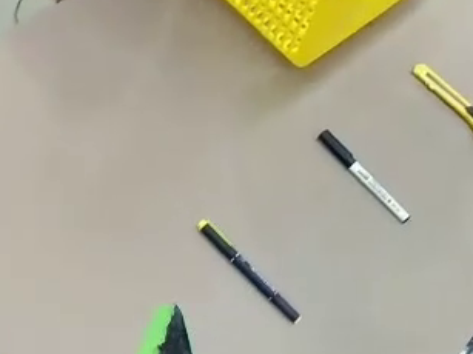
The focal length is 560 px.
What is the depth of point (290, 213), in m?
0.57
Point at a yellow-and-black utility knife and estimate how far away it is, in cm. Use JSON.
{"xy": [455, 100], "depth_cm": 72.1}
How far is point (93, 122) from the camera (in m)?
0.55
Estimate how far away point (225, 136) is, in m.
0.59
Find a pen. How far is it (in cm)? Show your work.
Position in the image: (328, 139)
Edges: (321, 132), (407, 221)
Size in the image = sqrt((407 - 321)^2 + (221 - 132)^2) = 124 px
True size ≈ 13.8 cm
Distance = focal length * true size / size in the image = 560 * 13.8 / 124 = 62.3 cm
